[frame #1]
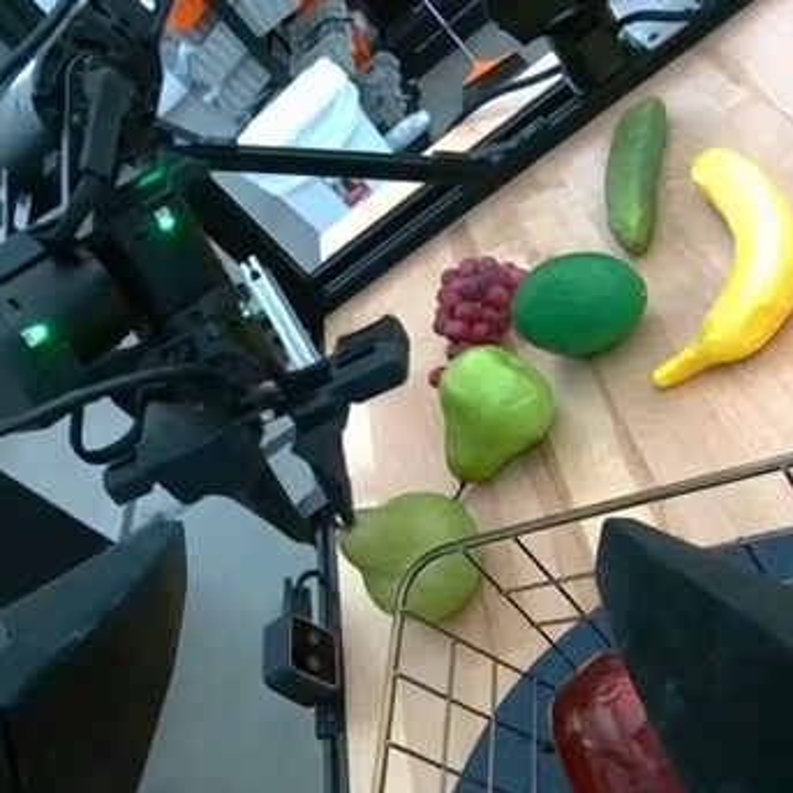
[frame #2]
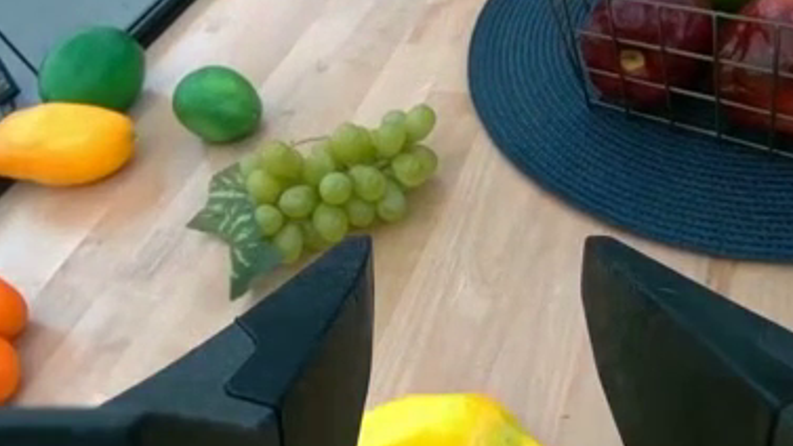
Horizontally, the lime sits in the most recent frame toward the left.
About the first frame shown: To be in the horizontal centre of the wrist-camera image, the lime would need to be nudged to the left.
